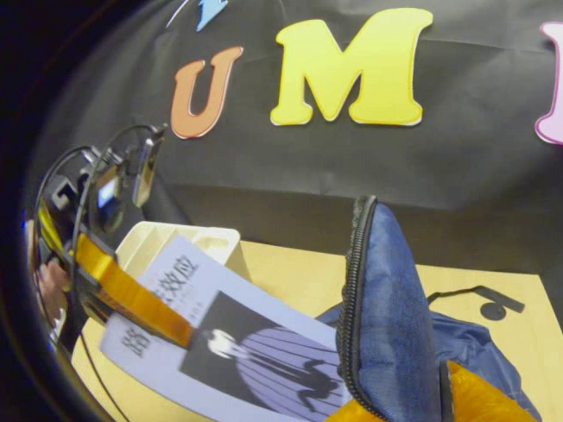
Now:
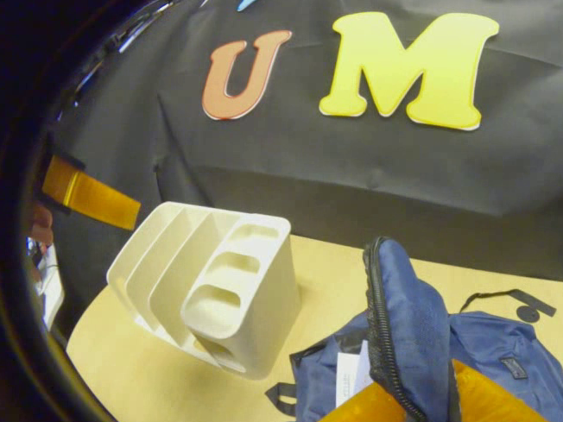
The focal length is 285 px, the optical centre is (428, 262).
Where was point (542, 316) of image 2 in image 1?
[509, 313]
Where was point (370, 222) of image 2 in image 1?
[329, 226]
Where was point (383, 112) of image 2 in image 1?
[328, 116]
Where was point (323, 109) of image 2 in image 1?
[274, 119]
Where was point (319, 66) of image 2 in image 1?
[268, 77]
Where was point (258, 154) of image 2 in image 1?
[222, 168]
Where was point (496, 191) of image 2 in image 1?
[447, 185]
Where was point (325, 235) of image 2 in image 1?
[290, 241]
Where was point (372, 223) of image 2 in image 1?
[331, 226]
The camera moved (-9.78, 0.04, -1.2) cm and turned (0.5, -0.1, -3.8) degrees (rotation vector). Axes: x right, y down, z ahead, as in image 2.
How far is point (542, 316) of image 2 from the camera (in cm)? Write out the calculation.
In image 1: (509, 313)
Lens distortion: too large to triangulate
Depth by eye: about 62.6 cm
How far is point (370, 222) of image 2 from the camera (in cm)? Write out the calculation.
In image 1: (329, 226)
Lens distortion: too large to triangulate
Depth by eye: about 70.1 cm
